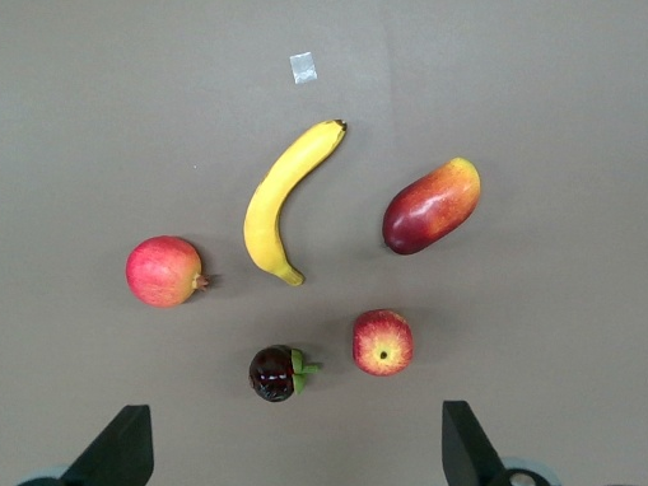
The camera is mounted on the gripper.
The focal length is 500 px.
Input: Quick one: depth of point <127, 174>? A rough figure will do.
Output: Point <127, 174> sits 56 centimetres from the camera.
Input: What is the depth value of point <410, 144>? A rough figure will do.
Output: The camera's distance to point <410, 144> comes out to 54 centimetres.
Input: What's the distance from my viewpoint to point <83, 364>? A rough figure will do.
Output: The z-distance from the camera to point <83, 364> is 61 centimetres.
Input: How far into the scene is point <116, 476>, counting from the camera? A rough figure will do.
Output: The distance between the lens and point <116, 476> is 13 centimetres.
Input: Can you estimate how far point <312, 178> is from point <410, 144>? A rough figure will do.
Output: The segment joining point <410, 144> and point <312, 178> has a length of 11 centimetres.
